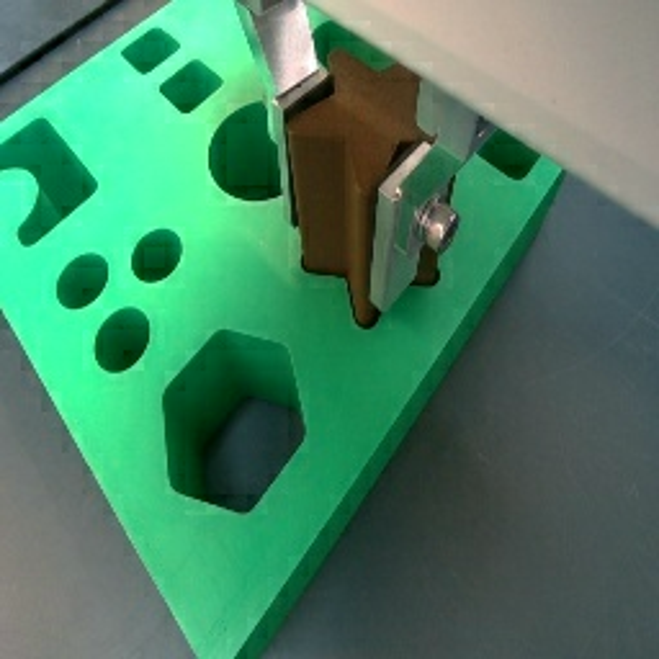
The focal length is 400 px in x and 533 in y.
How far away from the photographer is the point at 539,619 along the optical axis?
0.521 feet

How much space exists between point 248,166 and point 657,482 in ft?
0.76

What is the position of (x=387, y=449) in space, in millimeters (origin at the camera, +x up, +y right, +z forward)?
(-35, 26, 157)

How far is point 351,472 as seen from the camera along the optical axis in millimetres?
134

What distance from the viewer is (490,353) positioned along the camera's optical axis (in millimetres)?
203

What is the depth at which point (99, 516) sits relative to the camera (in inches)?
7.09

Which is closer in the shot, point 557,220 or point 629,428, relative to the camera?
point 629,428

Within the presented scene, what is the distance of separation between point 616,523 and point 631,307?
0.09 metres

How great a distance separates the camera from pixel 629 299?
212 mm

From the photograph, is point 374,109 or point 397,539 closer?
point 374,109

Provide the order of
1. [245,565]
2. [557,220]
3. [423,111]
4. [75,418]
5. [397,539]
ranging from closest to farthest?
1. [423,111]
2. [245,565]
3. [75,418]
4. [397,539]
5. [557,220]

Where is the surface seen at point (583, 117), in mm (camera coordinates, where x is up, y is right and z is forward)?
(25, 41, 62)

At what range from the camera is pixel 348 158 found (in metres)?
0.12

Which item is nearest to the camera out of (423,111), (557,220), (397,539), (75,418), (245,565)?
(423,111)

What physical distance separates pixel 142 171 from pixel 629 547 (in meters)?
0.25

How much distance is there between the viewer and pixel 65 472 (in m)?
0.19

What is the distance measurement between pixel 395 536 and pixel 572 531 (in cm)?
7.6

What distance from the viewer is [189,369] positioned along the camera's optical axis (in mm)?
154

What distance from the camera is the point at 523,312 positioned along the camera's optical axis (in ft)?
0.69

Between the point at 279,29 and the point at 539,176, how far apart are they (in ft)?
0.42

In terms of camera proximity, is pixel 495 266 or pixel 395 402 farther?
pixel 495 266

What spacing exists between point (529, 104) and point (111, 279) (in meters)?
0.16

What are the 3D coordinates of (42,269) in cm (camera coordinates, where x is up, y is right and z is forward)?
(1.9, -12.1, 17.2)
